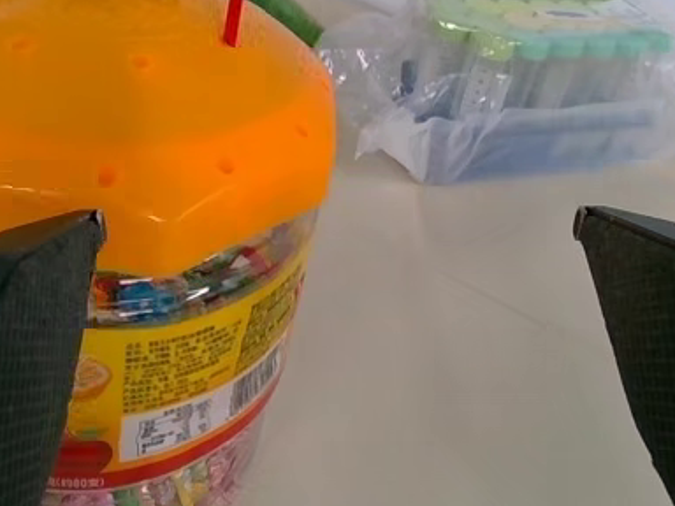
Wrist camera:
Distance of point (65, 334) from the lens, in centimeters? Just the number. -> 8.6
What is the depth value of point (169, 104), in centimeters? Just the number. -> 15.1
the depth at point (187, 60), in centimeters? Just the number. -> 16.1
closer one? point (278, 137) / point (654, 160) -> point (278, 137)
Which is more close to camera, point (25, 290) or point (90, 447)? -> point (25, 290)
